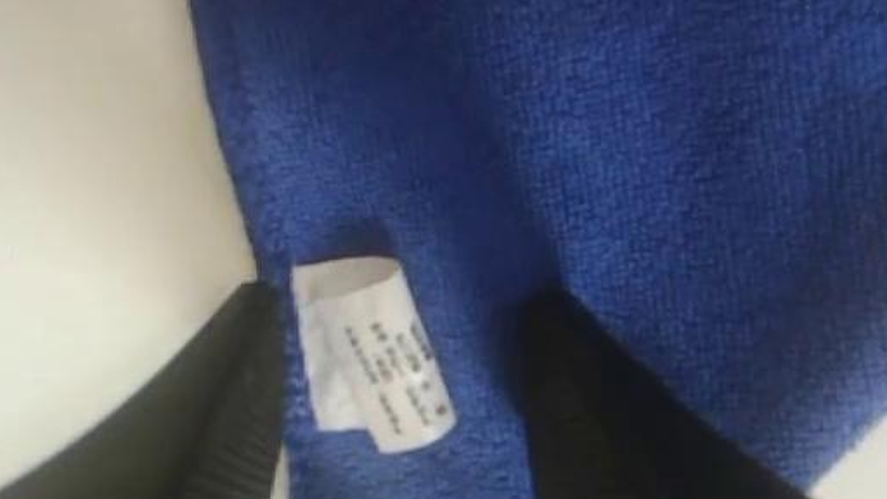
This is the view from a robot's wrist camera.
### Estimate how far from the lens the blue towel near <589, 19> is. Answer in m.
0.113

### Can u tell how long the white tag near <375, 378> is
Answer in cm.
2.7

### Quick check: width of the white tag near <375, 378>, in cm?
1.8

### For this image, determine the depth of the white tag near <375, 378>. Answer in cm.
11.7

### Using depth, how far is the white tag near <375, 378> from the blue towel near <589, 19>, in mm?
56

